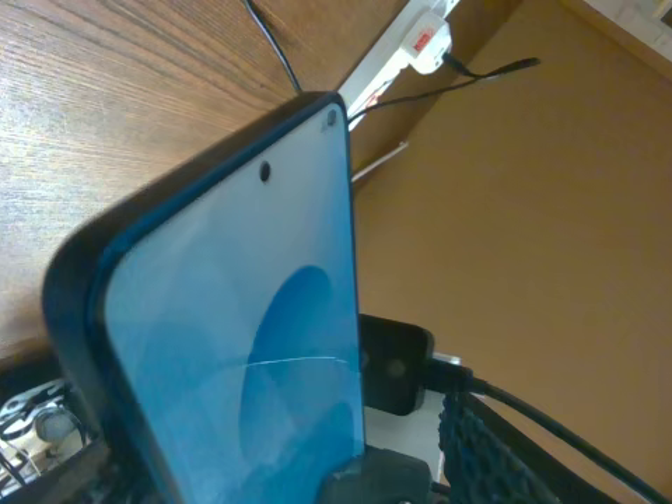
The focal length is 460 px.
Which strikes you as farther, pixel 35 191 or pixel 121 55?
pixel 35 191

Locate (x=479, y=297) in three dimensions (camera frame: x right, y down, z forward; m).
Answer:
(0.268, 0.085, 0.855)

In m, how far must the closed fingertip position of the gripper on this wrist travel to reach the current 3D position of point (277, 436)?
0.01

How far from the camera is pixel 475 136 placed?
85.4 cm

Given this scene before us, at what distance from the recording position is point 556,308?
0.81 meters

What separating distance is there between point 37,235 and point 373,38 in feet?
1.20

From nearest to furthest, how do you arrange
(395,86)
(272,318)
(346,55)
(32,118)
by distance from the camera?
(272,318) → (32,118) → (346,55) → (395,86)

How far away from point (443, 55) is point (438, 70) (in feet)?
0.87

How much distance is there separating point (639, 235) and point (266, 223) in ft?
2.86

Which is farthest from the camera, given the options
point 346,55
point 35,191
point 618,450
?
point 618,450

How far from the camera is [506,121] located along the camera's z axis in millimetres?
837

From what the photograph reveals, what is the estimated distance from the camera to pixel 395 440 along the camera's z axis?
0.21m

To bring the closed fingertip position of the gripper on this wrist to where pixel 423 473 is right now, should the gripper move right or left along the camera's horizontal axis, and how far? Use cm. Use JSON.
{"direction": "right", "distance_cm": 3.6}

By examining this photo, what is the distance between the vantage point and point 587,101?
2.612 ft

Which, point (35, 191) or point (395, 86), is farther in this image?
point (395, 86)

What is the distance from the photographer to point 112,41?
0.24m

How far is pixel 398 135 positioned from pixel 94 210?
0.60 metres

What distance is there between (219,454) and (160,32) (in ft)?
0.86

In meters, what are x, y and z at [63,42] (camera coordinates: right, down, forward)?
(-0.136, -0.105, 0.223)

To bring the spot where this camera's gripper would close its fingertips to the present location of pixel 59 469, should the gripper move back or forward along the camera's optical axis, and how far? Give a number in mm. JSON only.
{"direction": "back", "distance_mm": 30}

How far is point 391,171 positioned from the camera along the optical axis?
35.74 inches

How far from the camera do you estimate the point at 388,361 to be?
0.22 m

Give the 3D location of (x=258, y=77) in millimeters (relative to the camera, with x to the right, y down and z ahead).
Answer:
(-64, -143, 371)

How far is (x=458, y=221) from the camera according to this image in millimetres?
866

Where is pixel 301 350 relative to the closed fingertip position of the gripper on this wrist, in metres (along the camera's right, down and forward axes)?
(-0.005, -0.012, 0.004)

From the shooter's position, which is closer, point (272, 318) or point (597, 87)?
point (272, 318)

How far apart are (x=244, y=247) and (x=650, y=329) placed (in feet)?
2.94
